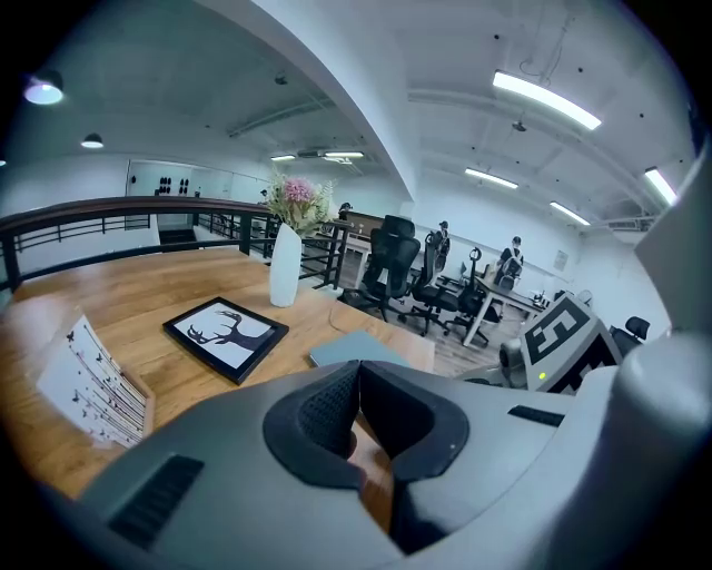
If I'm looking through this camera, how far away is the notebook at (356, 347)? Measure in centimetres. 33.1 centimetres
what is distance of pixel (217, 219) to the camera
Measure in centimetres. 355.2 centimetres
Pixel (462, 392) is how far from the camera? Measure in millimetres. 61 millimetres
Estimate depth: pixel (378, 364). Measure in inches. 3.8 inches
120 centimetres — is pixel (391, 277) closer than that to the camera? no
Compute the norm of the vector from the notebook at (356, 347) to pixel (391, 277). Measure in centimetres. 144.0 centimetres
